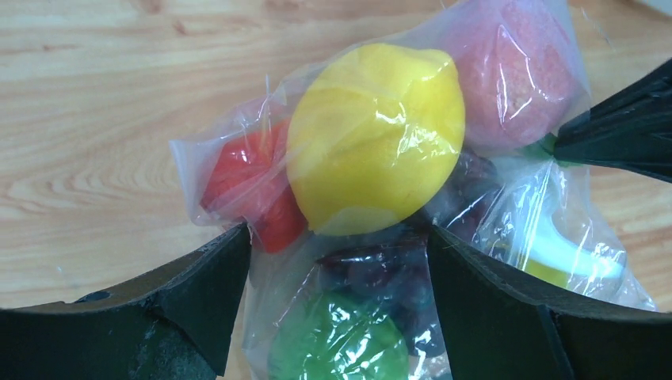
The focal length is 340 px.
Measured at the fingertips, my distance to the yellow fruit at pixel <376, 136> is 5 centimeters.
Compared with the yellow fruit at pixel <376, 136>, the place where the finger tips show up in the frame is lower.
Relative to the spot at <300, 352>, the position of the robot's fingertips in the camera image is higher.
